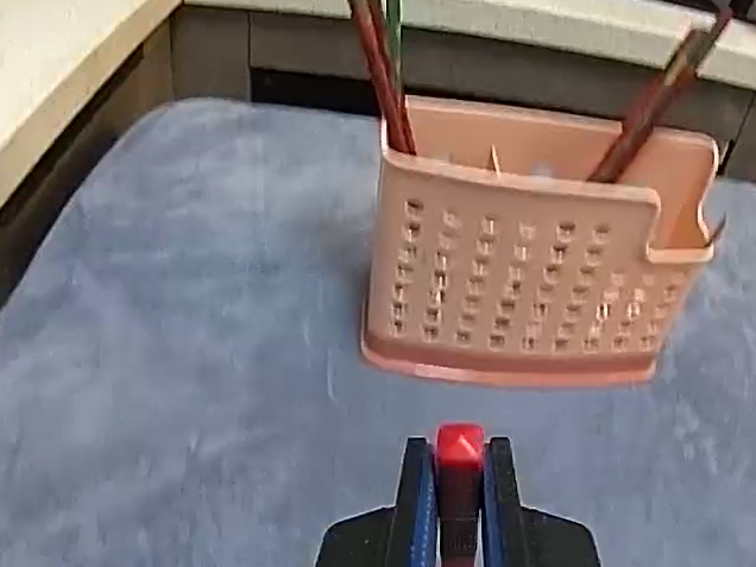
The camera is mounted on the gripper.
**Where should a text box go to avoid covering the blue cloth at x=147, y=448, left or right?**
right

**If this photo were cut into a left photo and a right photo, which one, left or right, would the pink basket at x=504, y=271 mostly be missing from?**
left

